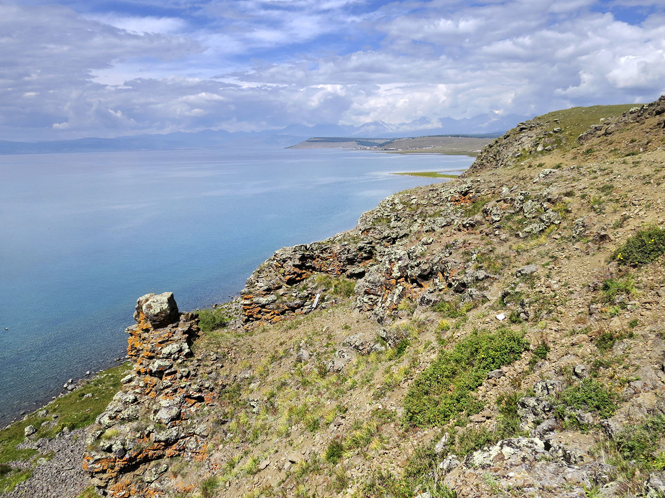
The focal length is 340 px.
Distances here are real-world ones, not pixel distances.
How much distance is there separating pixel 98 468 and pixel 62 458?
18.8 meters

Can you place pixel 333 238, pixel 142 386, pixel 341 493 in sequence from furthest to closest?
pixel 333 238
pixel 142 386
pixel 341 493

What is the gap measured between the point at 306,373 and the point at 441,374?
1130 cm

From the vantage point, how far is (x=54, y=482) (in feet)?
98.7

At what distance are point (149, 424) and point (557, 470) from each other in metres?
21.9

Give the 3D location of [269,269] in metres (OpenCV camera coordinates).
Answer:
(-7.44, 2.47, 40.04)

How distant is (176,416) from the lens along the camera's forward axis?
21.8 m

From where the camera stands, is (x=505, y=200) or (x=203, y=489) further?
(x=505, y=200)

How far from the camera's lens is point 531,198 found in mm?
27895

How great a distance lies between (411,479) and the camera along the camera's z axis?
35.7 ft

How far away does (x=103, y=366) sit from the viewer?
4431 centimetres

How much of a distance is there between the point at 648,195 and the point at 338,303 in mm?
25548

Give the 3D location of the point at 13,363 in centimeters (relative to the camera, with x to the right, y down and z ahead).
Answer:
(-4209, 1516, 4520)

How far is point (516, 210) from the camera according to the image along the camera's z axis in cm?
2803

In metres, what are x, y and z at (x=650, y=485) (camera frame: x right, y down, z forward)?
(6.52, 4.86, 6.93)

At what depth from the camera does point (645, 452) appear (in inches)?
310

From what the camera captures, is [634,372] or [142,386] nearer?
[634,372]

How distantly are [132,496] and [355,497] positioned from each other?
15.7 m

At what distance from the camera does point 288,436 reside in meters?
17.8

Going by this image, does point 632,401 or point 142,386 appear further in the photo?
point 142,386

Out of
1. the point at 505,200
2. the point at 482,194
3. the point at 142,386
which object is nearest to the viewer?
the point at 142,386

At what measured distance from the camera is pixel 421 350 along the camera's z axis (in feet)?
59.6

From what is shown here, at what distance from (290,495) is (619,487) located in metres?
11.3
